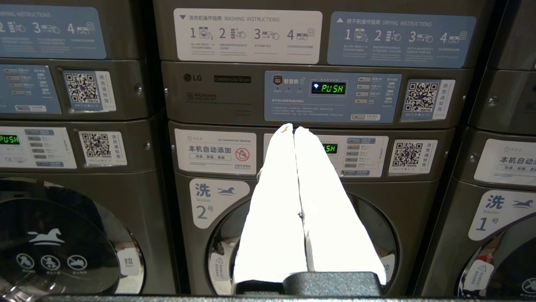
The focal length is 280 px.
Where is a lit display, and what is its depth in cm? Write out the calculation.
Pixel: (328, 88)
Endpoints: (311, 87), (346, 88)
Span in pixels = sqrt((346 - 311)^2 + (88 - 87)^2) = 35 px
Real span ≈ 7.2 cm
Distance from the camera = focal length * real span / span in pixels = 280 * 7.2 / 35 = 57.6 cm
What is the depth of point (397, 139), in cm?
62.2
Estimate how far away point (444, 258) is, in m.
0.764
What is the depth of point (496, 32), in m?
0.566
